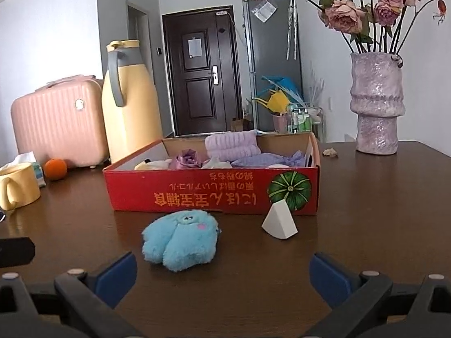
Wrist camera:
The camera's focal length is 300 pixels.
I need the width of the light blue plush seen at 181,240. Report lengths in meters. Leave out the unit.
0.086
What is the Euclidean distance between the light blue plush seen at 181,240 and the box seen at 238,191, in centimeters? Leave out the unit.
12.3
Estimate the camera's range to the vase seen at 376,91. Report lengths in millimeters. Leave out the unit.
581
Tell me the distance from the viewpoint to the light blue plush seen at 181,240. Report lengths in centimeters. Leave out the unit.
31.0
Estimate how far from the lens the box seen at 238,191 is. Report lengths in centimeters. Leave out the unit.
40.4
